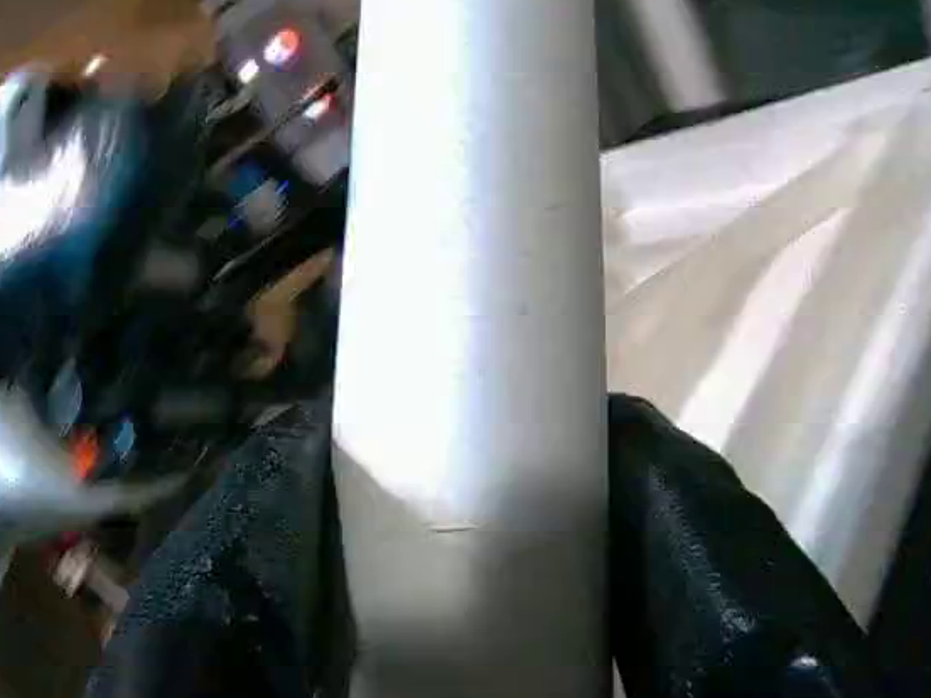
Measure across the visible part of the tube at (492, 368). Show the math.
True size: about 3.6 cm
Opposite edges: (338, 371), (603, 367)
Size in pixels = sqrt((603 - 338)^2 + (371 - 367)^2) = 265 px
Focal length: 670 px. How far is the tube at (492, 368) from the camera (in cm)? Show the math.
Distance from the camera = focal length * true size / size in pixels = 670 * 3.6 / 265 = 9.1 cm
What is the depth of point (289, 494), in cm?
7.9
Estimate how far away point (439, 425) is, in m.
0.08
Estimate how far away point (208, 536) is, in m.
0.07
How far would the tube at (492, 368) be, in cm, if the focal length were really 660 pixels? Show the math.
Distance from the camera = focal length * true size / size in pixels = 660 * 3.6 / 265 = 9.0 cm
